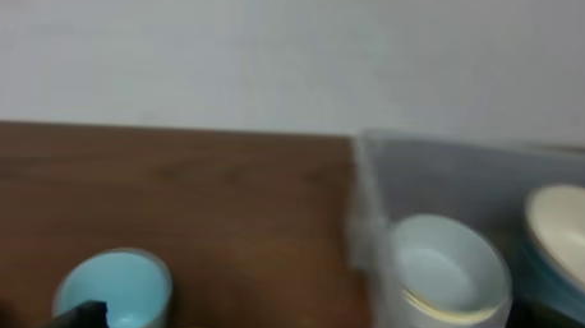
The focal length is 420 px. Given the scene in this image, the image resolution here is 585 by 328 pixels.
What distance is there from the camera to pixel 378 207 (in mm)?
355

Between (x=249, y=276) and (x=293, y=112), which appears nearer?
(x=249, y=276)

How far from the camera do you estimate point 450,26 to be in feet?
1.882

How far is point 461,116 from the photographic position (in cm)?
68.1

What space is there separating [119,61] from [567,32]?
0.637 metres

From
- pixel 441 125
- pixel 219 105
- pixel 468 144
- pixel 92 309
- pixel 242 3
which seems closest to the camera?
pixel 92 309

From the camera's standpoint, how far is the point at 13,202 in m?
0.470

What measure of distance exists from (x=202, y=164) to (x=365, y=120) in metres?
0.265

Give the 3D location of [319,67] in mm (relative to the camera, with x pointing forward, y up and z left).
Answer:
(585, 136, -39)

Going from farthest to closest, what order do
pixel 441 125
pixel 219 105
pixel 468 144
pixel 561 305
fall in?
1. pixel 441 125
2. pixel 219 105
3. pixel 468 144
4. pixel 561 305

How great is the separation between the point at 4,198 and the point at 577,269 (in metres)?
0.661

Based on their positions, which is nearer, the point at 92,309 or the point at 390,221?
the point at 92,309

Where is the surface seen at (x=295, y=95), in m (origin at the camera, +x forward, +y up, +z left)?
(0.609, 0.101, -0.005)

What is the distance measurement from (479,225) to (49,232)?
520mm

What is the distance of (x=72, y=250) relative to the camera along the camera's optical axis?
0.434m

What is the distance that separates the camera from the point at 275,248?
0.478 m

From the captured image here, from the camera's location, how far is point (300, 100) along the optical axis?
24.25 inches

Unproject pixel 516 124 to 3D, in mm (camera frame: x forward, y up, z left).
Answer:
(709, 68, -388)

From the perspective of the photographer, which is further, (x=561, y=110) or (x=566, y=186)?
(x=561, y=110)

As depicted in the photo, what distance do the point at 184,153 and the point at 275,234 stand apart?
18.3 cm

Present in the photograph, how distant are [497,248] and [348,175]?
21.7cm

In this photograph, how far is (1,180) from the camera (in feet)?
1.606

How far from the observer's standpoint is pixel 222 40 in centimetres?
53.8
